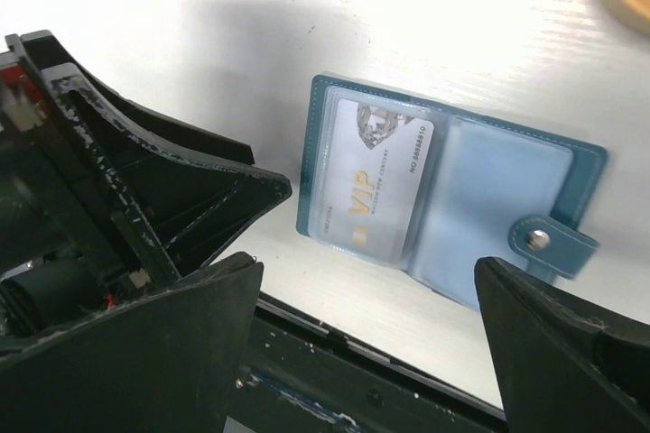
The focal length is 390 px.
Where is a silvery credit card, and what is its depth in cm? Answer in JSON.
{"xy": [379, 137], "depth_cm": 20.7}
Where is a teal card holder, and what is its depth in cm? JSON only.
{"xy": [496, 196], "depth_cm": 18.9}
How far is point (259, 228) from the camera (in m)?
0.28
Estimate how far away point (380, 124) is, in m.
0.20
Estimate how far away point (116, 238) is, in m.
0.17
